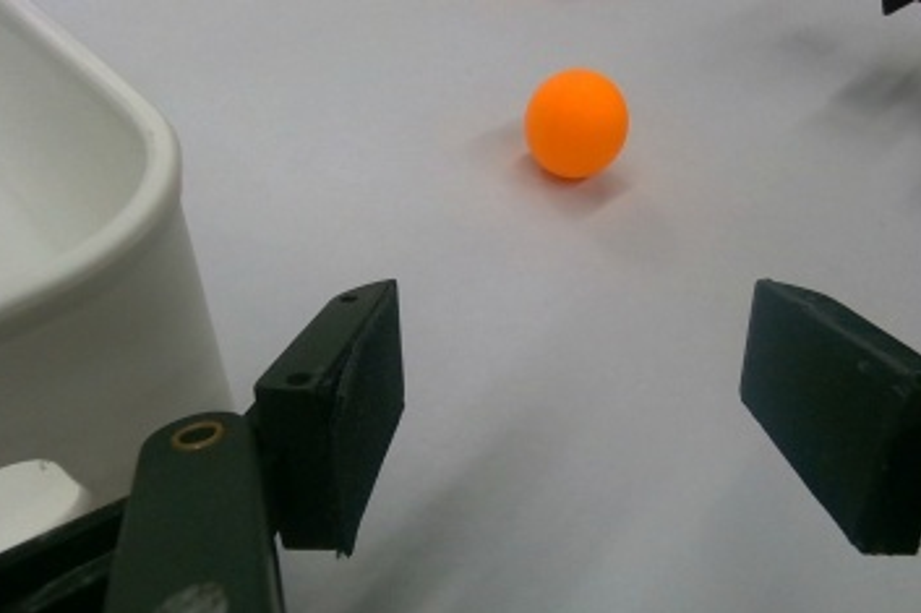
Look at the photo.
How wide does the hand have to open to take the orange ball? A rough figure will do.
4 centimetres.
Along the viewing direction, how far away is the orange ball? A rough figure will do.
21 centimetres.
